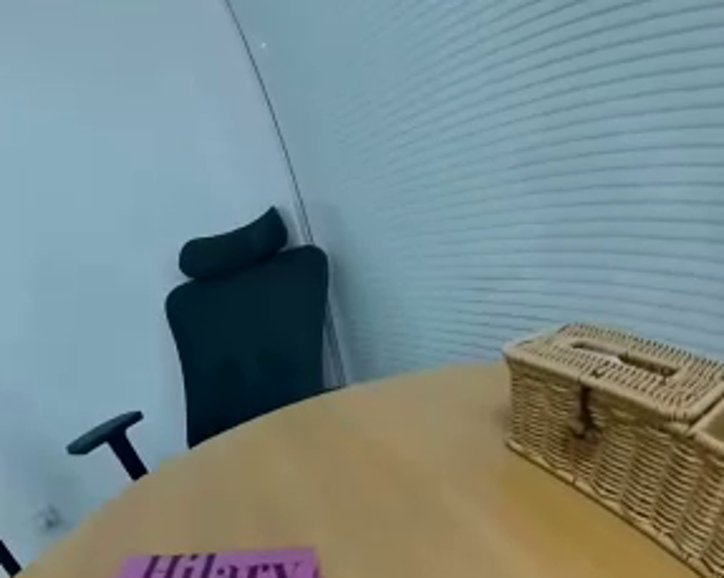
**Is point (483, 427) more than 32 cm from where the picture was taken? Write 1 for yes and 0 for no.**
1

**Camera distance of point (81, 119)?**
95.7 cm

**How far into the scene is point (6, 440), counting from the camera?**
73.9 cm

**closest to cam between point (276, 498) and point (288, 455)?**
point (276, 498)

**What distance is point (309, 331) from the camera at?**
99.9 cm

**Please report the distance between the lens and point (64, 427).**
86.1 cm

